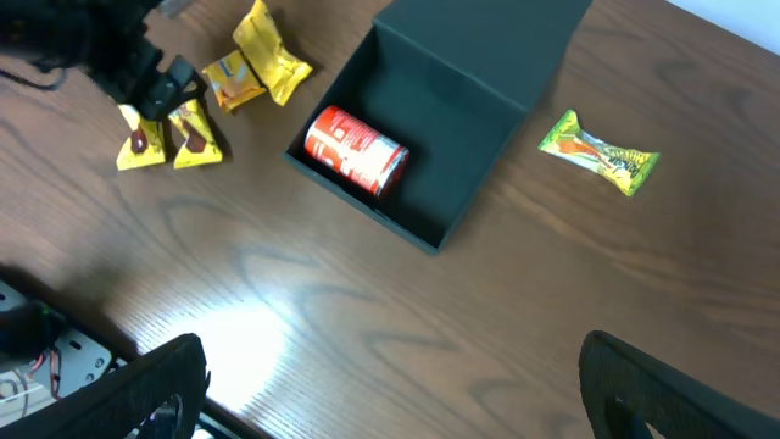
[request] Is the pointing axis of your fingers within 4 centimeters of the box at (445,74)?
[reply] no
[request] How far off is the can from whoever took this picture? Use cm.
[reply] Estimated at 42.9 centimeters.
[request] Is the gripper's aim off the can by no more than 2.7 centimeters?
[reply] no
